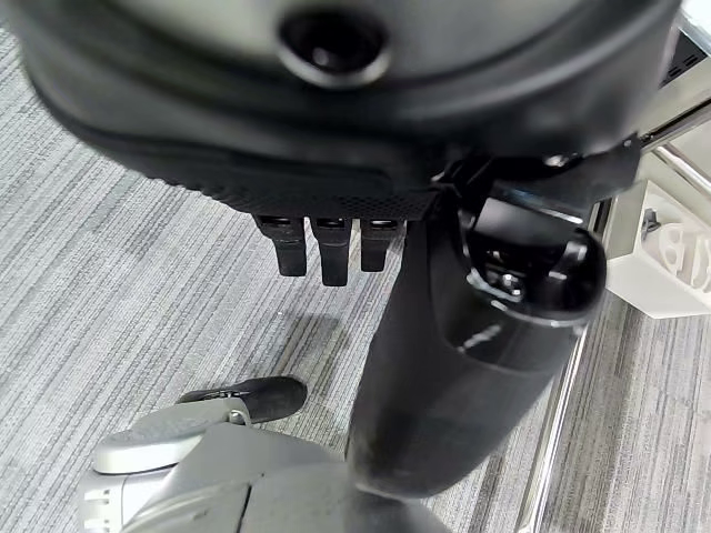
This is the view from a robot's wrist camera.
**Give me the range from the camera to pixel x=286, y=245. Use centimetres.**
about 13.2 cm

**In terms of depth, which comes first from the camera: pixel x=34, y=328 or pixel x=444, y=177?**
pixel x=444, y=177

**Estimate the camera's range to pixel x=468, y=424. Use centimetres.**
about 7.6 cm

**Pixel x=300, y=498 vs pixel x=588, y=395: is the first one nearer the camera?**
yes

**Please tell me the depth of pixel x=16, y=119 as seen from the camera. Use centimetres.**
about 55.6 cm

